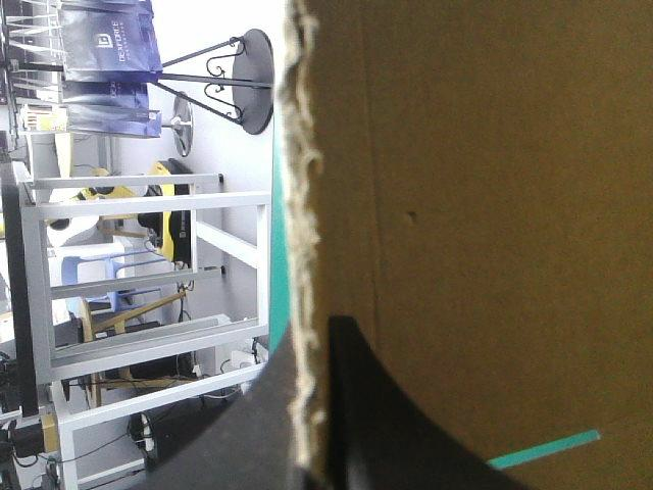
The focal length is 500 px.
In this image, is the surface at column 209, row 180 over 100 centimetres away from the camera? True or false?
true
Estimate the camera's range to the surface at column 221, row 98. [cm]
I'd estimate 276.1 centimetres.
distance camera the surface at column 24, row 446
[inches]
Its depth is about 67.8 inches.
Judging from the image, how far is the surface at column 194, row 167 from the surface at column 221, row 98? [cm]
Approximately 86.1 centimetres.
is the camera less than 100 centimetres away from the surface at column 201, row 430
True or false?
false
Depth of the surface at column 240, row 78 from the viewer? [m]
Estimated at 2.583 metres.
